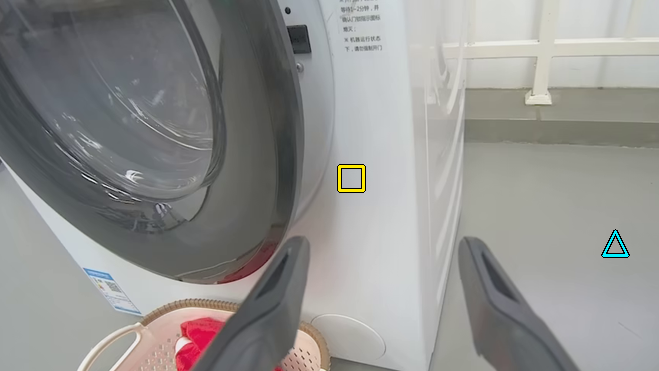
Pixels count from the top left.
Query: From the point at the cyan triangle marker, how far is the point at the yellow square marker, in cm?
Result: about 66.8 centimeters
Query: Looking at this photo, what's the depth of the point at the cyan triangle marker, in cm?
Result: about 70.1 centimeters
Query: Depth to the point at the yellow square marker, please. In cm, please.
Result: about 37.0 centimeters
